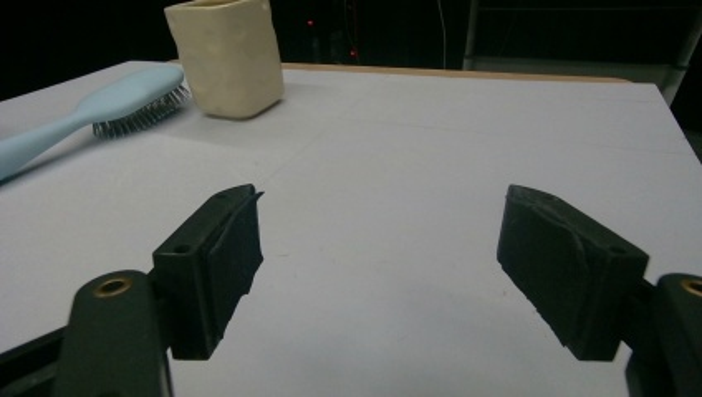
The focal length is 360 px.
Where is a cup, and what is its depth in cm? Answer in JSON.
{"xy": [222, 33], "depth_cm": 32.0}
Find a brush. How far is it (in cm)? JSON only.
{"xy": [143, 98], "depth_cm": 36.1}
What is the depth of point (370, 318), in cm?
16.5
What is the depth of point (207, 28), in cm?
31.9
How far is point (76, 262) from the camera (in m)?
0.212
